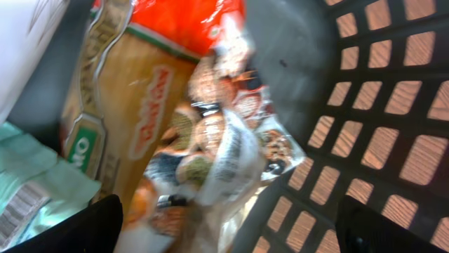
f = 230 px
For someone standing opposite the camera and facing it, is the orange-ended spaghetti pack at pixel (150,36) to their left or right of the teal packet at pixel (47,190)?
=> left
If the teal packet at pixel (47,190) stays put and the orange-ended spaghetti pack at pixel (150,36) is nudged sideways toward it, is the orange-ended spaghetti pack at pixel (150,36) nudged right or left?
=> left
